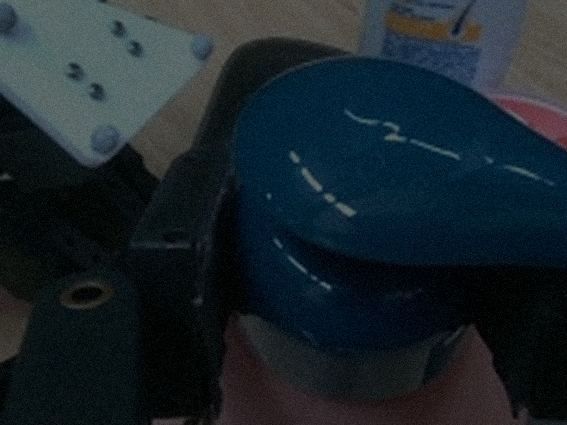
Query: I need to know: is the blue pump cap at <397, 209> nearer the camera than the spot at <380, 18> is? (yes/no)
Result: yes
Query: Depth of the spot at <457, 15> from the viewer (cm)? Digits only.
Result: 21
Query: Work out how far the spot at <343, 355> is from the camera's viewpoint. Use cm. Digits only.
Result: 9
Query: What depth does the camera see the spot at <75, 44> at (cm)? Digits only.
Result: 15
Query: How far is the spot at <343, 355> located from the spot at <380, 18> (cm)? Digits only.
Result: 17
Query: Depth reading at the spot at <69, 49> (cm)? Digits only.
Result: 15
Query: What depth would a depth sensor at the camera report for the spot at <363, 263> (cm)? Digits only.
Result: 8
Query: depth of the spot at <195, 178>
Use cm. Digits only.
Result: 9
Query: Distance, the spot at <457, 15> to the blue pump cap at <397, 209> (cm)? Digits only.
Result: 16
